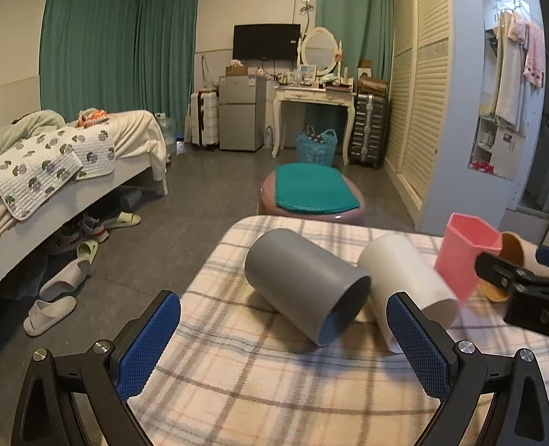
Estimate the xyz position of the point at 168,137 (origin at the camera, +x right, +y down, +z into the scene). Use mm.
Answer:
(-1163, -925, 2480)

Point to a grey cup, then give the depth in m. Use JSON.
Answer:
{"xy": [308, 285], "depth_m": 0.183}

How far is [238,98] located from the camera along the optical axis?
230.3 cm

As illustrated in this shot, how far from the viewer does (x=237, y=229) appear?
358 mm

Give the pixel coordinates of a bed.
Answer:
(45, 170)

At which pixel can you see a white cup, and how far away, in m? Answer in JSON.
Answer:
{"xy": [407, 282], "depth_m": 0.178}

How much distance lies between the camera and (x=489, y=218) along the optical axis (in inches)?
45.05

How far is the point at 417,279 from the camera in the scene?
176 millimetres

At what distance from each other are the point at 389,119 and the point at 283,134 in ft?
3.702

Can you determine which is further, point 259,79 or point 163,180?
point 259,79

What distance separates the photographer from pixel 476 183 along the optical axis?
1.074 metres

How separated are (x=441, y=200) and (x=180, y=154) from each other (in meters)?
2.454

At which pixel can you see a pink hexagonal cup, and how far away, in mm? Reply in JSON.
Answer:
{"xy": [463, 257], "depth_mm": 182}

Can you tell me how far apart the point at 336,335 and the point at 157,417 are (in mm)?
167

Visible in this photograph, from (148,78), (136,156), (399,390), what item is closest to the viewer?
(399,390)

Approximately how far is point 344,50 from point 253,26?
1.015m

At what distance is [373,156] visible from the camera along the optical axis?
224.6 cm

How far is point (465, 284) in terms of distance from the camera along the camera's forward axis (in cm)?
18.5

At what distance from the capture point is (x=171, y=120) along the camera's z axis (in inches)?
98.42

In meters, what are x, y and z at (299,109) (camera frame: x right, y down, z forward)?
(0.251, -1.172, 2.431)

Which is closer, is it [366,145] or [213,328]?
[213,328]
